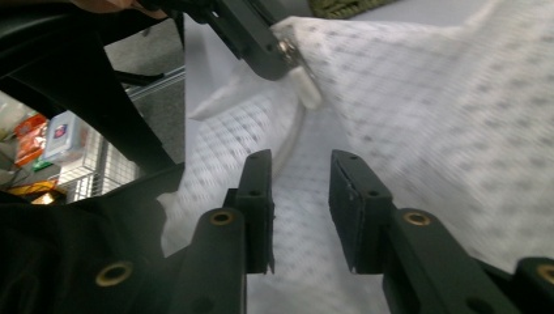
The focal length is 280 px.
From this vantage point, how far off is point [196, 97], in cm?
Somewhere near 21.9 centimeters.
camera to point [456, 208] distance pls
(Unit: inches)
The camera is 4.6 inches from point [456, 208].
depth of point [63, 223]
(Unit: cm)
26.4 centimeters, roughly.
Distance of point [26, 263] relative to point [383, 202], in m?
Roughly 0.296 meters in a straight line.
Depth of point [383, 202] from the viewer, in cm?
Around 7.2 centimeters.
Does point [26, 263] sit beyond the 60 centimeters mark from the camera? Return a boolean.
False
